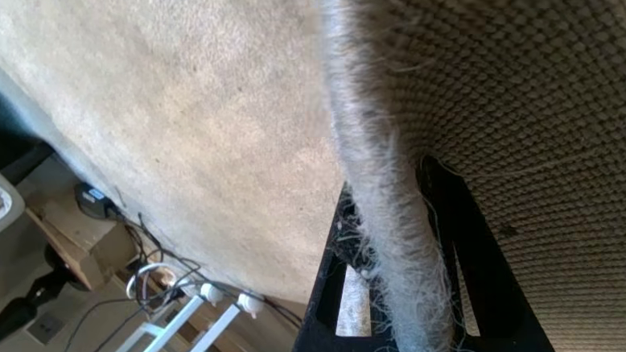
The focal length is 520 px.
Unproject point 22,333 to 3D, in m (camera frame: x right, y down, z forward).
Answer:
(-1.089, 0.596, 2.032)

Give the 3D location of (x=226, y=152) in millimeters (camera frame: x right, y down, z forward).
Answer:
(-103, -27, 646)

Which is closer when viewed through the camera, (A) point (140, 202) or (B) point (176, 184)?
(B) point (176, 184)

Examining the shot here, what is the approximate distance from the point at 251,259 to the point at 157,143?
26.4 cm

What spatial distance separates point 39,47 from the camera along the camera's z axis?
32.04 inches

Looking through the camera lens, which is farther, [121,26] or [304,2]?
[121,26]

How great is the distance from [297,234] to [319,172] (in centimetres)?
18.4

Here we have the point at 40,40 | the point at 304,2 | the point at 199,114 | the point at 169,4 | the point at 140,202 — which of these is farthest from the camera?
the point at 140,202

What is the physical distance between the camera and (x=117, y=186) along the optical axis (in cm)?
120.9

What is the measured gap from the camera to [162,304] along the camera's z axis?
1509mm

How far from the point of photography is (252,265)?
0.949 meters

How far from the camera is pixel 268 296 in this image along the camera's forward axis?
1068 millimetres

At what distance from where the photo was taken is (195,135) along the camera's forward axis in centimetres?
66.9

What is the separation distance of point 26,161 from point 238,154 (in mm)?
929

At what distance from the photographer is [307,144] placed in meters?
0.506

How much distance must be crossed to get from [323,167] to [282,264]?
35.3 centimetres

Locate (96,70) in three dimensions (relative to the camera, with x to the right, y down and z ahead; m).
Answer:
(-0.287, -0.140, 0.735)

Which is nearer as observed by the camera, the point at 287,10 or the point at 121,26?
the point at 287,10

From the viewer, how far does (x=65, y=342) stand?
6.943 feet

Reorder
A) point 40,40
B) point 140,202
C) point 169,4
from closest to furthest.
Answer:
point 169,4 < point 40,40 < point 140,202

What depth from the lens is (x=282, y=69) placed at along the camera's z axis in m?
0.441

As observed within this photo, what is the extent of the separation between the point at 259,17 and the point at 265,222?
0.380 metres

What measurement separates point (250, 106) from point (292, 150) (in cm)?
5.8
